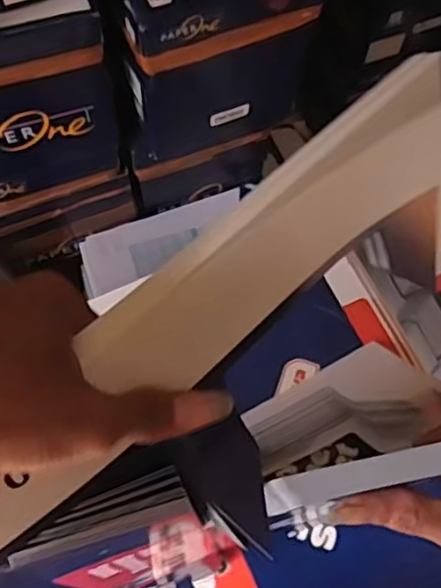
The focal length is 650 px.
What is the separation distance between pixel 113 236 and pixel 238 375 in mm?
522

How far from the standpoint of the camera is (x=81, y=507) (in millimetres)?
276

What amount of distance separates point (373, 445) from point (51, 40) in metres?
0.543

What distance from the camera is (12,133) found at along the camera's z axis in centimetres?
82.0

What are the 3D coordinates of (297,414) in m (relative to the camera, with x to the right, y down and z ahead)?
(0.077, 0.119, 0.647)

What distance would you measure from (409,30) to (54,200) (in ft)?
2.669

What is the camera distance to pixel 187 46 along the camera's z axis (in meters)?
0.736

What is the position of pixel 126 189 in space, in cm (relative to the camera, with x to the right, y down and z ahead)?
(-14.6, -16.3, 102.2)

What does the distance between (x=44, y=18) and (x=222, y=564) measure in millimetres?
575

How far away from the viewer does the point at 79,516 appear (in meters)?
0.276

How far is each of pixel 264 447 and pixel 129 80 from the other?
1.667 feet

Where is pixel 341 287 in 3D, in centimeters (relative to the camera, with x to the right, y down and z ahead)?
(13.0, -0.7, 69.4)

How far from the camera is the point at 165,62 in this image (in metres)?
0.740

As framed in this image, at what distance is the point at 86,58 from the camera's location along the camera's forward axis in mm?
750

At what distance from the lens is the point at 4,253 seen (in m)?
1.064

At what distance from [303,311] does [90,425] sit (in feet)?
1.598

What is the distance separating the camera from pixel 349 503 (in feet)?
0.899

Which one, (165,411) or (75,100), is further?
(75,100)

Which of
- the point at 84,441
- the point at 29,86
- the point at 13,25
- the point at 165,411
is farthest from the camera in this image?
the point at 29,86

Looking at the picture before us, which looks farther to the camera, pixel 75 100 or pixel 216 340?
pixel 75 100

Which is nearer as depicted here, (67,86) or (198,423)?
(198,423)

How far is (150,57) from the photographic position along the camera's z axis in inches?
28.70

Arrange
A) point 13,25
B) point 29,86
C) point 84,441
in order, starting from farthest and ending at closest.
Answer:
point 29,86, point 13,25, point 84,441
